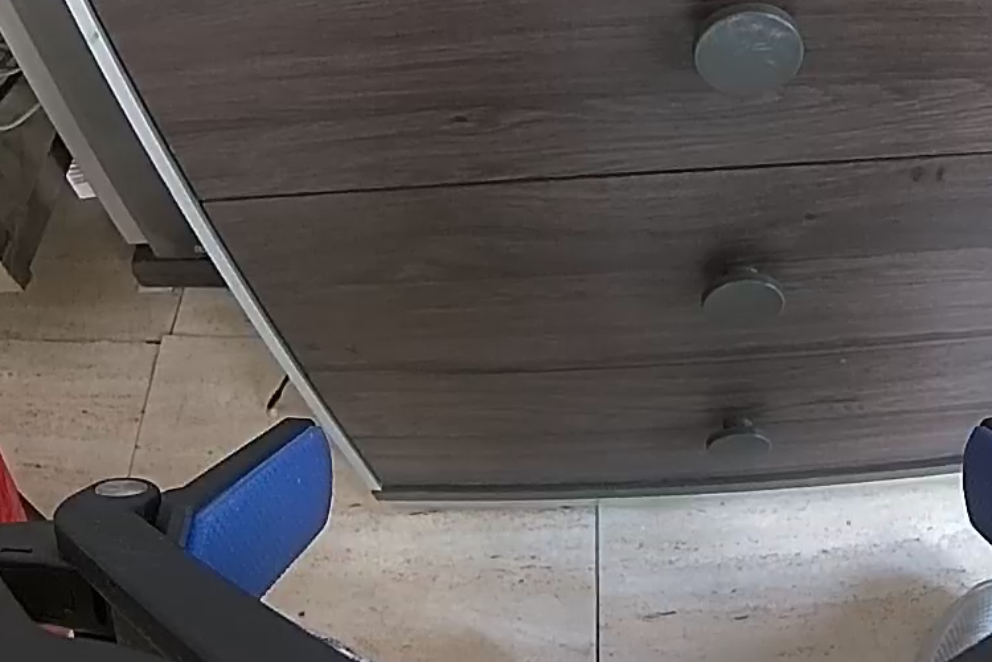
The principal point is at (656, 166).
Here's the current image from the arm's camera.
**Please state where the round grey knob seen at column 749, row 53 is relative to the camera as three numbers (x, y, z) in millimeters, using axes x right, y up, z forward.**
(46, 65, 434)

